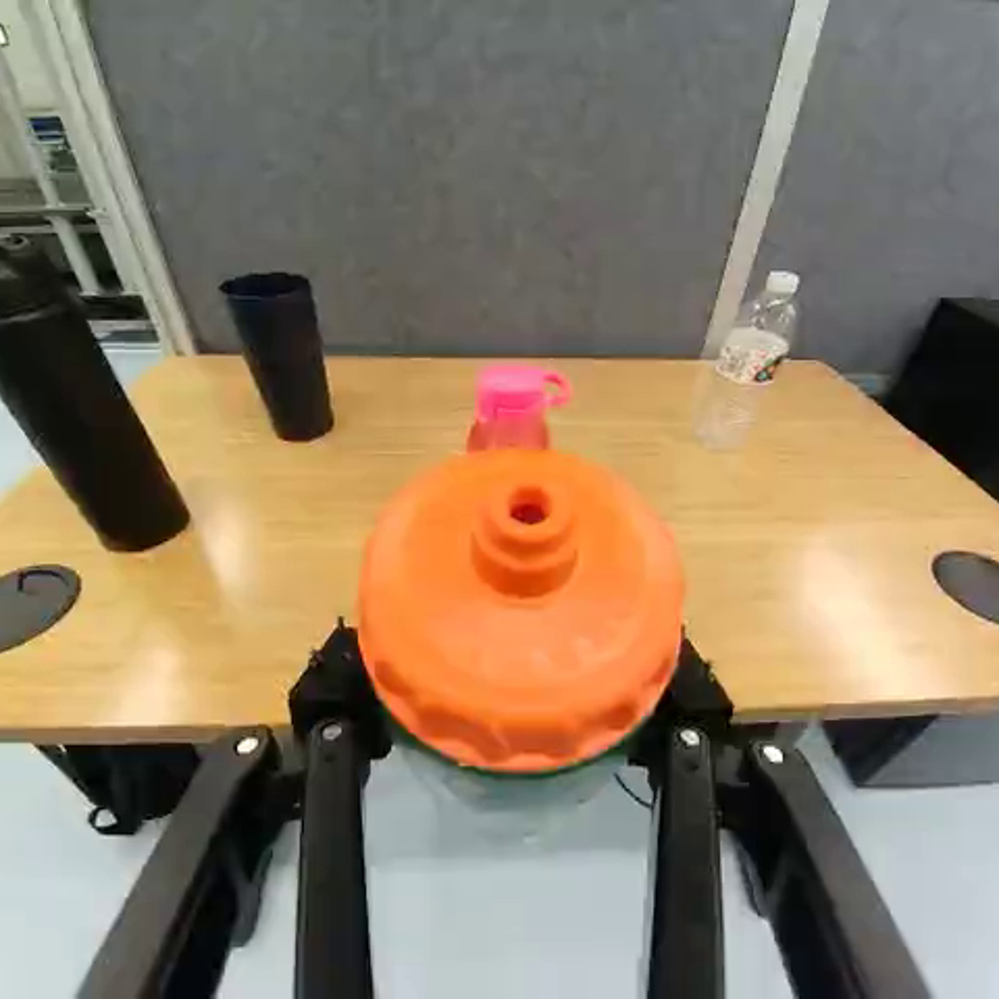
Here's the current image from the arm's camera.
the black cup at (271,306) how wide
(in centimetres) approx. 7.8 cm
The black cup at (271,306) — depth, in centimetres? approx. 48.1 cm
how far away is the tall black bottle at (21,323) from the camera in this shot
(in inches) approx. 12.4 in
